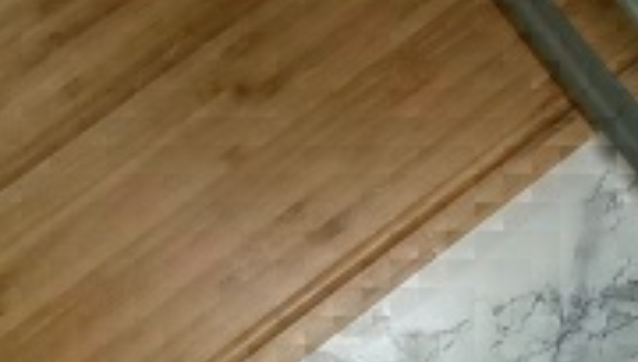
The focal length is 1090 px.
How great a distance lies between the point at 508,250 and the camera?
1.610 feet

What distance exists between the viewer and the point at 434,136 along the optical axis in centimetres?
47.7

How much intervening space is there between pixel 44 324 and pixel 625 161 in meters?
0.257

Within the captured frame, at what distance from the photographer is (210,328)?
469 mm

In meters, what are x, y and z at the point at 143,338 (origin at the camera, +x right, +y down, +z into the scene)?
(-0.075, 0.067, 0.468)

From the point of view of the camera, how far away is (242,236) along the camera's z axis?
472 mm

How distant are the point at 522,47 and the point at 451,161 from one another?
2.35 inches

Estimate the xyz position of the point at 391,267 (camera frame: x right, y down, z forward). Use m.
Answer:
(0.031, 0.037, 0.473)

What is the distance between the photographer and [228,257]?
471mm

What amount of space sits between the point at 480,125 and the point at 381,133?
0.044 meters

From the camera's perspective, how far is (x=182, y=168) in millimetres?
473

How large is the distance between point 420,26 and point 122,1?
0.132 m

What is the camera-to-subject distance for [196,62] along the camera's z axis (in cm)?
47.7

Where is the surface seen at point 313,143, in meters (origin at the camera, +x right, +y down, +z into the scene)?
(-0.002, -0.016, 0.475)

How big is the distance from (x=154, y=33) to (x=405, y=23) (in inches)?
4.37

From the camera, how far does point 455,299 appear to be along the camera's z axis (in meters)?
0.488

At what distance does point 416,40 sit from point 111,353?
7.42 inches

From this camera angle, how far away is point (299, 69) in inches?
18.79
